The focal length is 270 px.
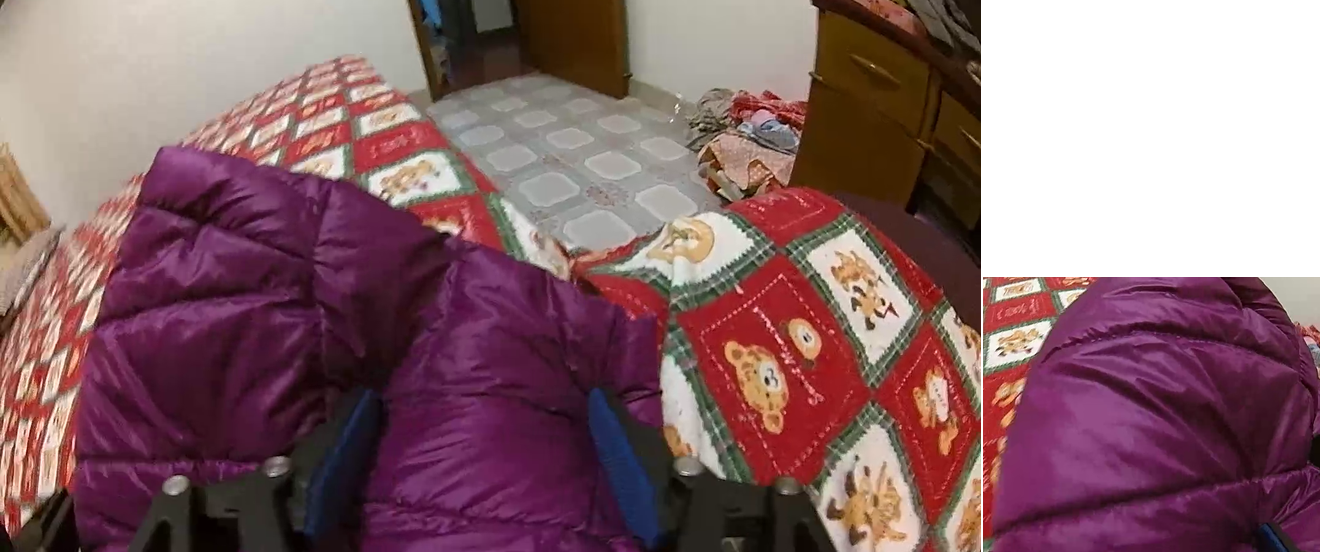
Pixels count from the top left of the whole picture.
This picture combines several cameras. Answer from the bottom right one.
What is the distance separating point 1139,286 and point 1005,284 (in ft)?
1.40

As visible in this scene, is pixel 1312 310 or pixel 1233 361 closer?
pixel 1233 361

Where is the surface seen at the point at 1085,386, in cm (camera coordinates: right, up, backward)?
(-2.0, 0.9, -7.8)

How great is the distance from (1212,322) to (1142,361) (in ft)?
0.11

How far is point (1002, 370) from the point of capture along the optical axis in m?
0.21

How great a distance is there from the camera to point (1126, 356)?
0.08 m

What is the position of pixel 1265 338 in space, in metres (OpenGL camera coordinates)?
(0.048, 0.034, -0.105)

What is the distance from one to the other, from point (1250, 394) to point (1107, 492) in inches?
2.49

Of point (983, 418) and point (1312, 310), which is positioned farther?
point (1312, 310)

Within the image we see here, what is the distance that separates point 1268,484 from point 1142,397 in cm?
6.3

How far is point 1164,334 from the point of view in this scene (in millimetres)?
89

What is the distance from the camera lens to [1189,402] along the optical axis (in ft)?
0.26

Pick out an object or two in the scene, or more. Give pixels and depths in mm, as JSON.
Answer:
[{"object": "purple puffer jacket", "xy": [1151, 417], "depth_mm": 75}]

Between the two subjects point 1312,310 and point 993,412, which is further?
point 1312,310

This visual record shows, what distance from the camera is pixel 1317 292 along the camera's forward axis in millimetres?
1262

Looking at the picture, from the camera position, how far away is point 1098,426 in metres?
0.07

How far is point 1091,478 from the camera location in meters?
0.07

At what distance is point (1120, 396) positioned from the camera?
0.251ft
